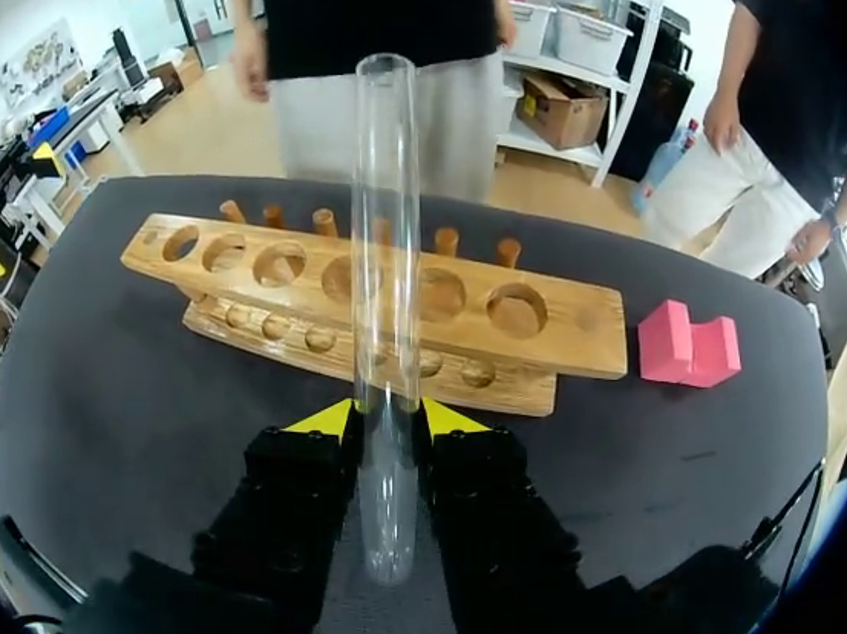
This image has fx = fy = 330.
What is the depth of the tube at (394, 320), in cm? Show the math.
Actual size: about 2.0 cm
Opposite edges: (354, 320), (418, 320)
Apparent size = 418 - 354 = 64 px
Depth = focal length * actual size / apparent size = 330 * 2.0 / 64 = 10.3 cm
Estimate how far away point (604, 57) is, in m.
0.80
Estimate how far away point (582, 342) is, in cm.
9.6
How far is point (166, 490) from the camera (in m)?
0.14
